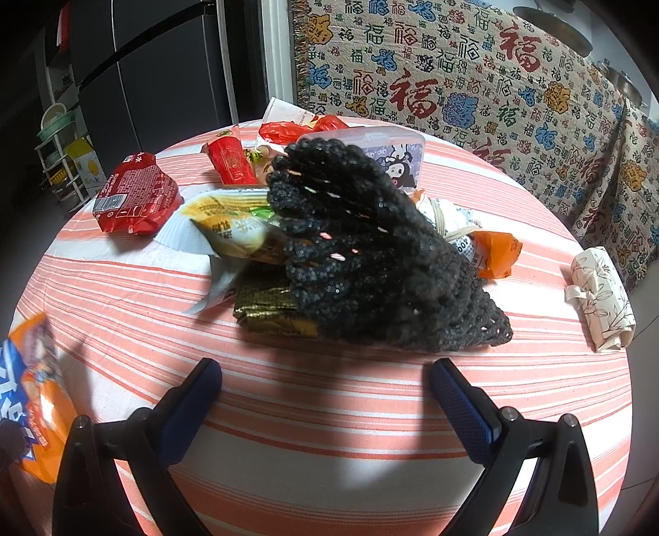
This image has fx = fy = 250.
Q: I need the depth offset of the gold foil pack located at (x=268, y=305) relative to the yellow-green packet located at (x=231, y=231), please. Measure in cm.
A: About 2.7 centimeters
Q: Is the red carton located at (x=231, y=161) less than 10 centimeters out from the lens? True or false?
A: False
Q: Estimate how far from the lens the spot at pixel (x=152, y=405) is. Measure in cm.
A: About 9.3 centimeters
Q: Which one is deeper in the image, the red snack pack located at (x=136, y=194) or the orange wrapper located at (x=494, y=252)?
A: The red snack pack
Q: How far off is the spot at pixel (x=236, y=377) from whoever took this picture? Measure in cm.
A: About 10.8 centimeters
Q: Is the camera closer to the spot at pixel (x=275, y=110) than to the spot at pixel (x=463, y=99)? True or false?
A: True
